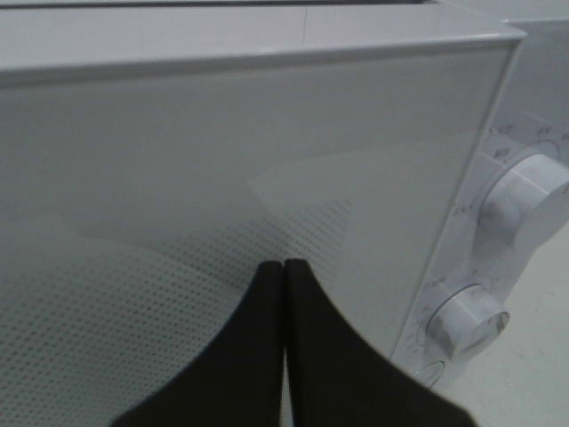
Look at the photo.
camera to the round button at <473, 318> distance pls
201 mm.

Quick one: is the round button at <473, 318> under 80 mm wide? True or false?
True.

